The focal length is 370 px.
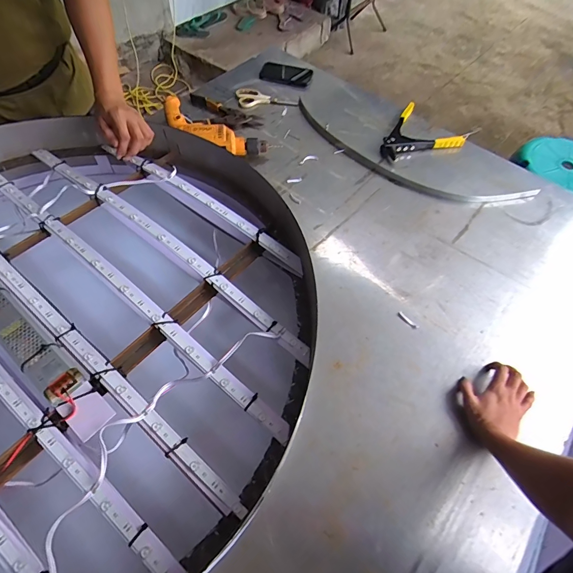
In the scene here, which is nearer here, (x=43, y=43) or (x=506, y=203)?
(x=43, y=43)

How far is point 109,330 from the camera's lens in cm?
74.1

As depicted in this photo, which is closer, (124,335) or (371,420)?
(371,420)

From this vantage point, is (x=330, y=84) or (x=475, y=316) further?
(x=330, y=84)

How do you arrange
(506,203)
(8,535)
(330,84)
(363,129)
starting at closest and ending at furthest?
(8,535), (506,203), (363,129), (330,84)

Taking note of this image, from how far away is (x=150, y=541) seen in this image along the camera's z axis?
455 mm

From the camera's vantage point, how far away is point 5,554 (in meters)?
0.439

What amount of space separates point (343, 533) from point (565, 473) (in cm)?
30.8

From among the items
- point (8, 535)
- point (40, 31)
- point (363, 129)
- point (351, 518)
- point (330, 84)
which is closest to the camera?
point (8, 535)

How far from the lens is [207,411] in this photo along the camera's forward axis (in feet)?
2.017

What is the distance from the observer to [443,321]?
2.437 ft

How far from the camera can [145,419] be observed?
518 millimetres

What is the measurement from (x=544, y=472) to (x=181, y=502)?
493 mm

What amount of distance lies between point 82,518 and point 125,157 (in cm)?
64.3

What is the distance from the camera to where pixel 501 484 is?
59.0 cm

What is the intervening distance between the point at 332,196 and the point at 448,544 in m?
0.737

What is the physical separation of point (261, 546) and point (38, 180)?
2.729ft

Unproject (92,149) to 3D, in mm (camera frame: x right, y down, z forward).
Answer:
(-454, -322, 855)

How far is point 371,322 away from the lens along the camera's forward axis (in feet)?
2.390

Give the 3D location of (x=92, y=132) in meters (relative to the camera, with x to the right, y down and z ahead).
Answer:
(-0.441, -0.349, 0.828)

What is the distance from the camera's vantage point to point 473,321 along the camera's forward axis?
2.414ft

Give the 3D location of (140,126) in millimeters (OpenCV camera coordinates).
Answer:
(-298, -327, 746)

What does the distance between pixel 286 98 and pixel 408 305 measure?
79.1 cm
